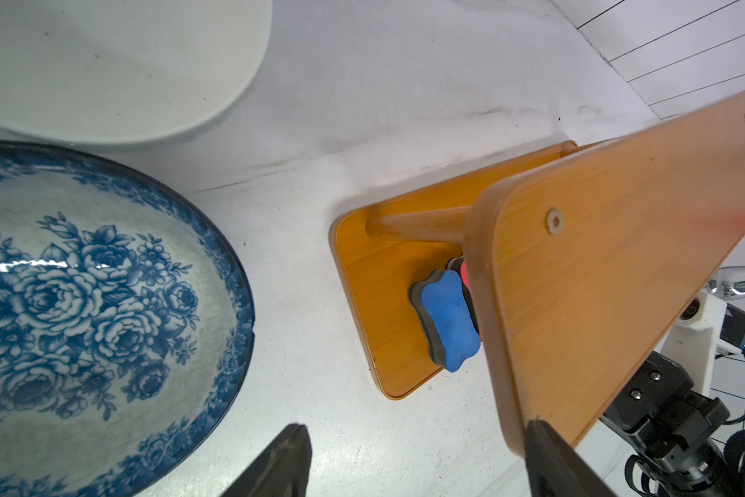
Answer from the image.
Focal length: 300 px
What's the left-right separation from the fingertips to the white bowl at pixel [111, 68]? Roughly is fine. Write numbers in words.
Left by fourteen centimetres.
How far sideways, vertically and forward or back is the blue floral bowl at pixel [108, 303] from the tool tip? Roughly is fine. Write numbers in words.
Left by fourteen centimetres, up by one centimetre, forward by five centimetres.
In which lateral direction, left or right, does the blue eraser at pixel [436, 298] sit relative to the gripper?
Right.
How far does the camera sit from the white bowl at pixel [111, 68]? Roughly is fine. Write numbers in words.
Fourteen centimetres.
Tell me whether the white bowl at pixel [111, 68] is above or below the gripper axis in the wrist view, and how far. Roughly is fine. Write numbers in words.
Up by ten centimetres.
